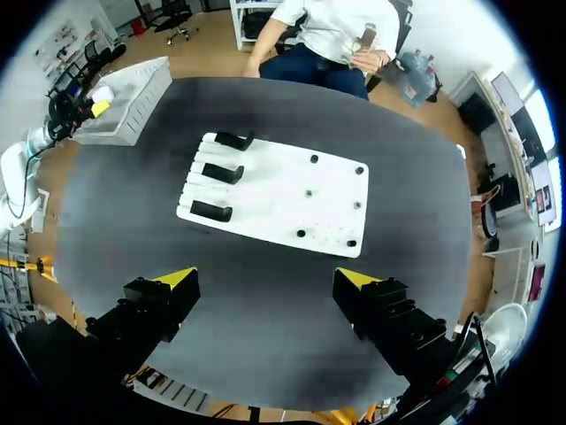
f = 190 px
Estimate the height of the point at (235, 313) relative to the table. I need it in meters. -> 0.000
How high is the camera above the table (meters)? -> 0.278
